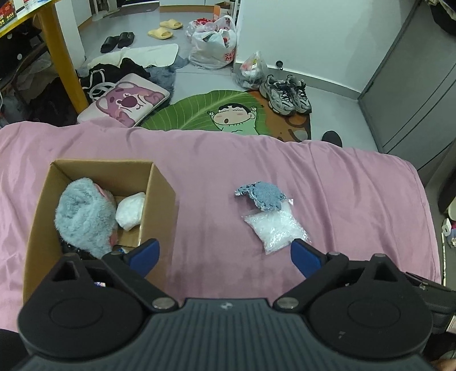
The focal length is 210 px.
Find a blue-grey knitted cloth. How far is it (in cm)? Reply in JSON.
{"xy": [262, 194], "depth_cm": 27.1}
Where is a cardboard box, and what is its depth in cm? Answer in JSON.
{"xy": [159, 183], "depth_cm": 20.8}
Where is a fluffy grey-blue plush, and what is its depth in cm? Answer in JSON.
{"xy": [82, 220], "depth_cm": 19.5}
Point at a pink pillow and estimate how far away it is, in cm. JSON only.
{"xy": [125, 100], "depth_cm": 81.3}
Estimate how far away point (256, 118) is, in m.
0.967
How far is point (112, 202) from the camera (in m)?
0.232
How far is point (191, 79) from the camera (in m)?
1.055
